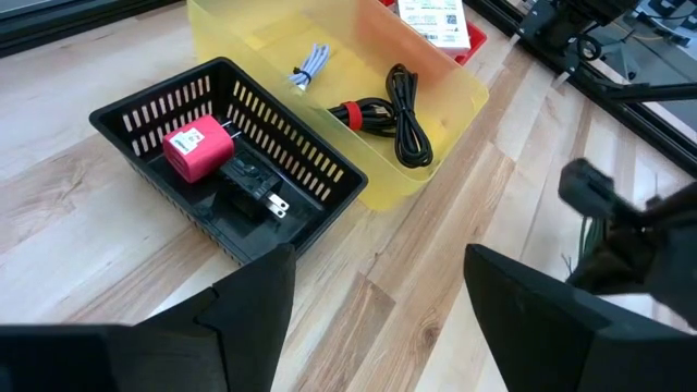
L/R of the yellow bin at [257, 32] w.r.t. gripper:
left
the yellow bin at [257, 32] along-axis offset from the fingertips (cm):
33.0
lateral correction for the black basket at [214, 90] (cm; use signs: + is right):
-12.3
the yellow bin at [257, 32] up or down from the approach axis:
up
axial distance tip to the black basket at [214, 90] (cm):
20.3
